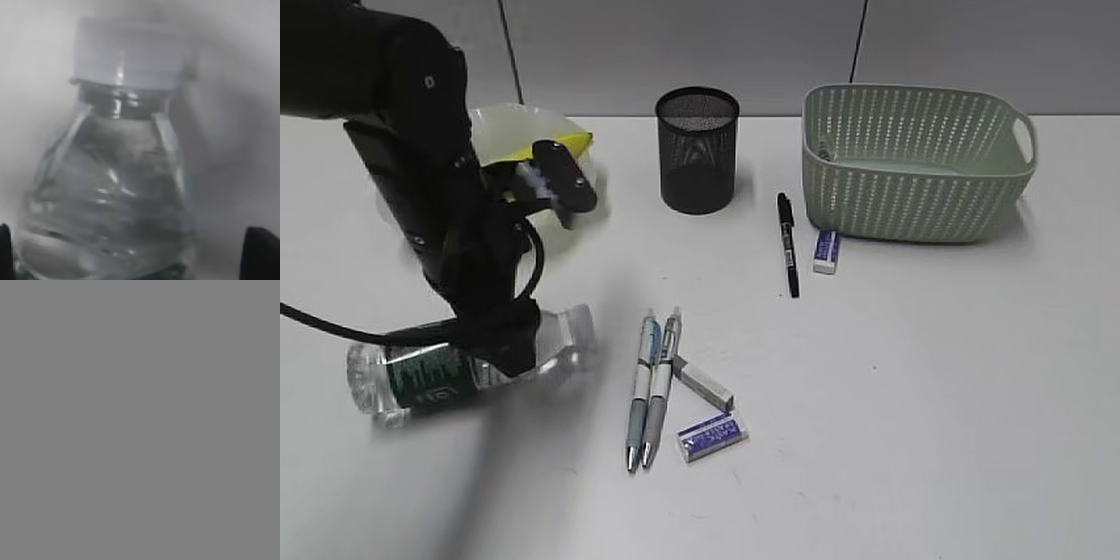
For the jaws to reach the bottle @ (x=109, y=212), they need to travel one centimetre to the left, zero centimetres up and two centimetres forward.
